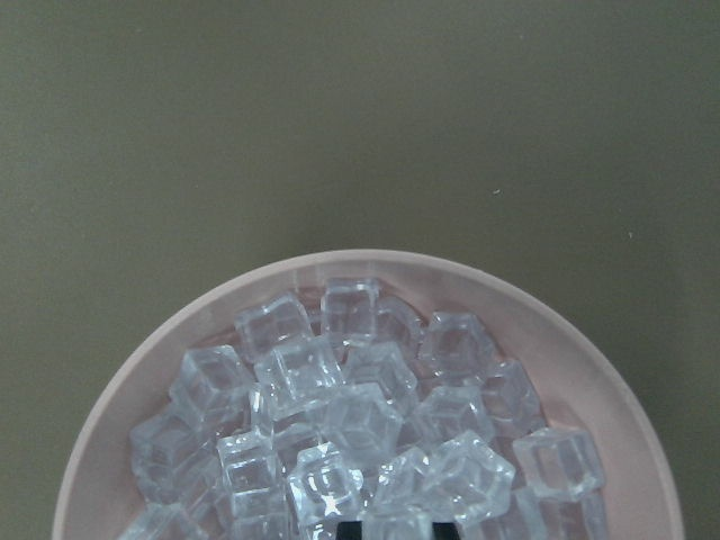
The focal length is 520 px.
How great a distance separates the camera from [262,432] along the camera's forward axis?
20.4cm

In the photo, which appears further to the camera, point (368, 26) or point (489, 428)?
point (368, 26)

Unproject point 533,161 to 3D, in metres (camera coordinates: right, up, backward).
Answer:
(0.087, 0.056, -0.262)

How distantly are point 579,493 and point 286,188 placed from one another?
0.612 ft

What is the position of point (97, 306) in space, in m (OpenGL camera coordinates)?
(-0.134, -0.017, -0.266)

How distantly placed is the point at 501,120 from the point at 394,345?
13.3 cm

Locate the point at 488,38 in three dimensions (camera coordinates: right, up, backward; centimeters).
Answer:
(6.5, 11.9, -26.5)

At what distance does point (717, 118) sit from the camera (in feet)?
0.853

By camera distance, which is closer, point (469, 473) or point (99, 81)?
point (469, 473)

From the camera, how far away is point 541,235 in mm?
261

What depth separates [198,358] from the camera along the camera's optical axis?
0.193 m

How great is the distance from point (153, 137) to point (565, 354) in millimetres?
220

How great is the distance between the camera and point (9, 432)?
26.5 centimetres

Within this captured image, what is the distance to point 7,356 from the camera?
0.266 meters

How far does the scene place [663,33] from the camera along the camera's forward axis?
0.262 meters

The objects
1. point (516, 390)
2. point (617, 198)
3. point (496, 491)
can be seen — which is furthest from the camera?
point (617, 198)

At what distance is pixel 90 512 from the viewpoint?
0.177m

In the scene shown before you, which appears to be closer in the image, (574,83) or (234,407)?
(234,407)

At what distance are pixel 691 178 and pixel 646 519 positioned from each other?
170mm

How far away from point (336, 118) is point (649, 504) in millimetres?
210

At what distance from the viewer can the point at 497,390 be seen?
8.08 inches

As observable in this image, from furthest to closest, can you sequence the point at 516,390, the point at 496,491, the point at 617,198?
the point at 617,198, the point at 516,390, the point at 496,491

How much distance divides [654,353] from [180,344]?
22.1cm
